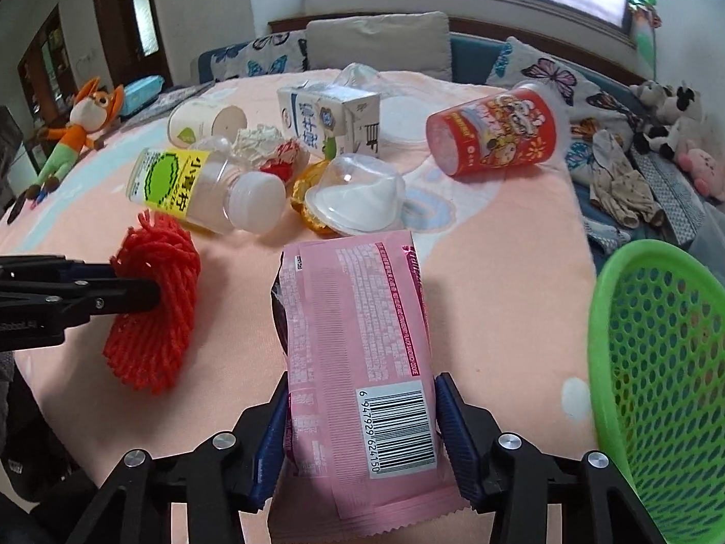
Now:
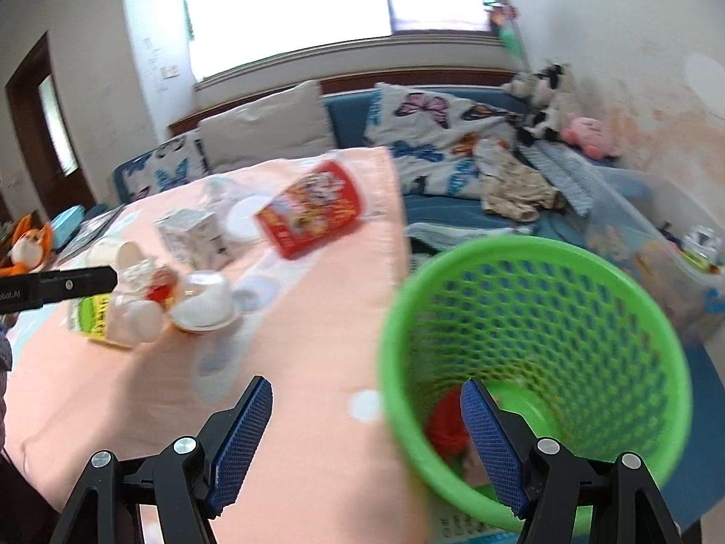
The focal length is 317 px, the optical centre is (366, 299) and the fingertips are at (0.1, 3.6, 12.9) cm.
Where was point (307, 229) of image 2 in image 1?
[496, 155]
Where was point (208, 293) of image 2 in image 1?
[373, 186]
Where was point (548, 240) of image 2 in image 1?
[703, 268]
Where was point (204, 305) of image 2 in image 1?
[364, 201]
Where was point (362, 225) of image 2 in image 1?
[541, 174]
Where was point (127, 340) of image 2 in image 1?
[219, 224]
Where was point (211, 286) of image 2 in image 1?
[381, 178]
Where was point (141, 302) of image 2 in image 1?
[261, 175]
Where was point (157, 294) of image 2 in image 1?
[277, 172]
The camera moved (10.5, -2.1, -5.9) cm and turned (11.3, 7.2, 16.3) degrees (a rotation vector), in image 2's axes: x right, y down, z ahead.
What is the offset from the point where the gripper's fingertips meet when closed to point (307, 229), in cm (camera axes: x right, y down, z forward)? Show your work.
Match in image 1: (496, 155)
Lens distortion: too large to triangulate
Estimated depth ≈ 31.5 cm
Right of the camera ≈ -6.0 cm
Down from the camera ≈ -7.1 cm
From the fingertips = (right, down, depth) - fingertips = (-6.0, -7.1, 31.5) - (0.1, 3.6, 12.9) = (-6.1, -10.7, 18.6) cm
Would the fingertips close on that exact spot? no
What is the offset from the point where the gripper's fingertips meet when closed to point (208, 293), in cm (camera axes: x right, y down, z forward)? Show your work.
Match in image 1: (373, 186)
Lens distortion: too large to triangulate
Estimated depth ≈ 25.6 cm
Right of the camera ≈ -14.0 cm
Down from the camera ≈ -0.5 cm
From the fingertips = (right, down, depth) - fingertips = (-14.0, -0.5, 25.6) - (0.1, 3.6, 12.9) = (-14.1, -4.1, 12.7) cm
Would the fingertips close on that exact spot? no
